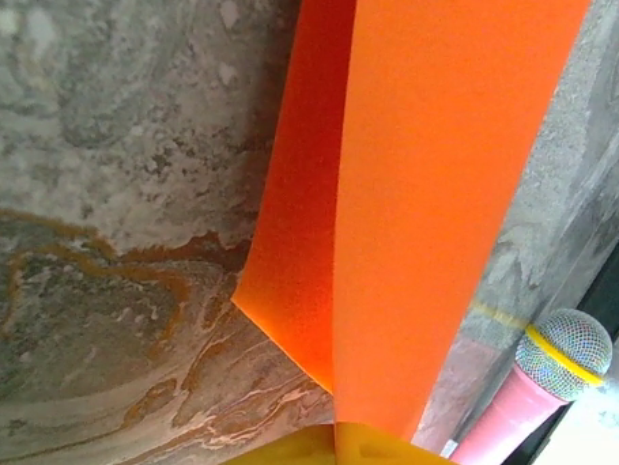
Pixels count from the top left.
From the lens, pixel 587,84 is about 6.8 inches away.
Depth-wise, of pixel 289,273 and pixel 531,265, the nearer is pixel 289,273.
Pixel 587,84 and pixel 531,265 sit about 4.0 inches from each other.
Between pixel 127,369 and pixel 427,320, the object deeper in the scene is pixel 427,320.
Pixel 607,154 has a depth from the camera of 9.9 inches.
The camera sees pixel 182,420 at a depth of 3.8 inches.
